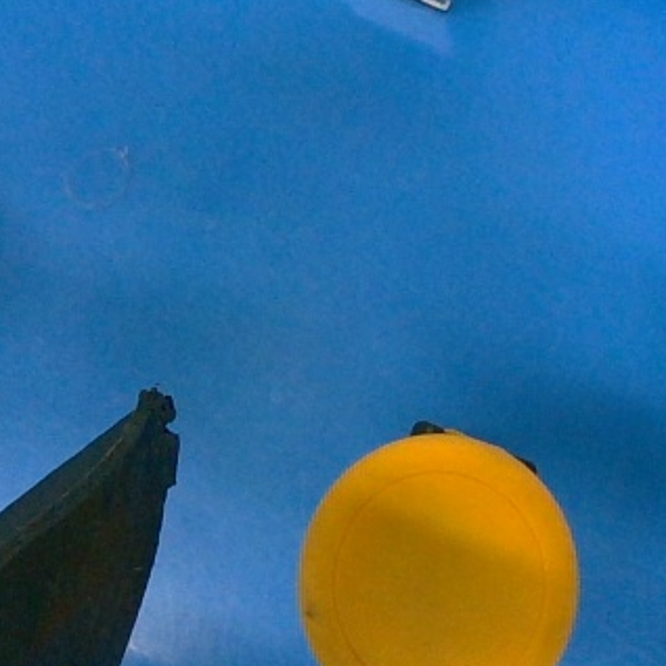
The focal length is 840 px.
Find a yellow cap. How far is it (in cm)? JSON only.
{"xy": [438, 556], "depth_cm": 11.1}
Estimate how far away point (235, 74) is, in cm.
21.5
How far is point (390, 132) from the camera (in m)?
0.210
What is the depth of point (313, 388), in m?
0.191
